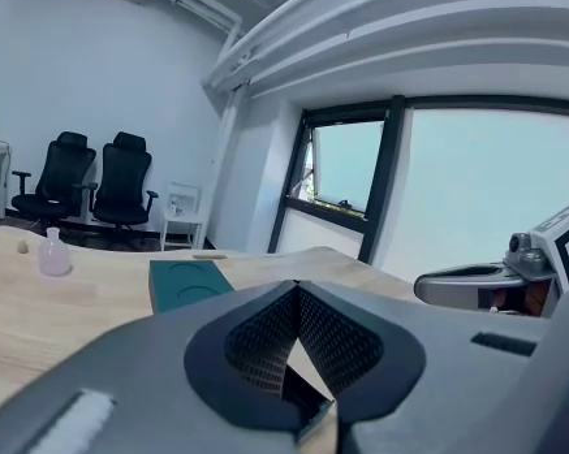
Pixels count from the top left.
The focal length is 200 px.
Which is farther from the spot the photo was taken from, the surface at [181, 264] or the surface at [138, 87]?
surface at [138, 87]
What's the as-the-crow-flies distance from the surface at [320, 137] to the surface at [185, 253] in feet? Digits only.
5.5
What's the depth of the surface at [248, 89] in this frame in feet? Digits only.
6.3
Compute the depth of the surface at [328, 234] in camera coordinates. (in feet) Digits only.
5.1
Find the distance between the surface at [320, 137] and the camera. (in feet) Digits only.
5.9
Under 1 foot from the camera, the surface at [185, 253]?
No.
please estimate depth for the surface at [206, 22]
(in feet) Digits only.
5.3
